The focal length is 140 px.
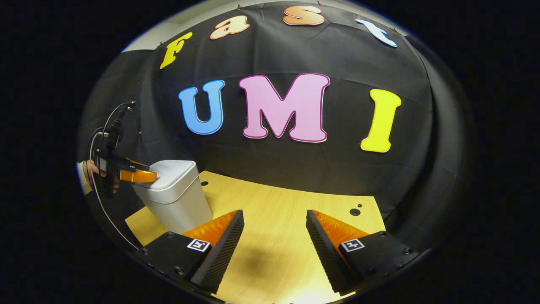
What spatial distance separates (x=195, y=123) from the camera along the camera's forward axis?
0.64m

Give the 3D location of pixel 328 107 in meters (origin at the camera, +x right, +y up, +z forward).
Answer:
(0.207, 0.195, 0.431)

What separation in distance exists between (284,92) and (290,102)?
0.164 feet

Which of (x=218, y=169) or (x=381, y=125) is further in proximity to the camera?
(x=218, y=169)

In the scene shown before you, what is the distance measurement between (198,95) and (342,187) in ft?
2.93

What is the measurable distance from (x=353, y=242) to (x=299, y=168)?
1.817 feet

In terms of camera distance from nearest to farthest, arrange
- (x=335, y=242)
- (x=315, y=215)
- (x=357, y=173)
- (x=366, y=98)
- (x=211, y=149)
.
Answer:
1. (x=335, y=242)
2. (x=315, y=215)
3. (x=366, y=98)
4. (x=357, y=173)
5. (x=211, y=149)

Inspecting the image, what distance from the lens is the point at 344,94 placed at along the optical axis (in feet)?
1.26

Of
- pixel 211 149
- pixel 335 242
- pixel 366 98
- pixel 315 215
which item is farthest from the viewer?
pixel 211 149

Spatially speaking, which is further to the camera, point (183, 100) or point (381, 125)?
point (183, 100)

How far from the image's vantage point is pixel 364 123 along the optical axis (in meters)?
0.41

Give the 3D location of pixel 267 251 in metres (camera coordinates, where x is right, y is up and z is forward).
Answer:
(-0.011, -0.367, 0.344)

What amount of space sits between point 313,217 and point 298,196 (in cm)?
56.6

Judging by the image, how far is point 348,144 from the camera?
1.559 ft

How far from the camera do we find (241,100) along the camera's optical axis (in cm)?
51.4

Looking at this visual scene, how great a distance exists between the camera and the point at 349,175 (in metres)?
0.55

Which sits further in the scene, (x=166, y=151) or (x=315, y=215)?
(x=166, y=151)

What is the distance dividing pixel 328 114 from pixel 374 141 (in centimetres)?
23.1

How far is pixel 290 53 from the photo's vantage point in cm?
35.8

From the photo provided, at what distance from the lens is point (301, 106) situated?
0.46 meters

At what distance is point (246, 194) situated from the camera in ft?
2.22

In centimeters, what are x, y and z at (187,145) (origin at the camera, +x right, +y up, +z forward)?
(-56.0, 7.2, 77.7)

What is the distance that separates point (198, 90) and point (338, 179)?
84.2 cm
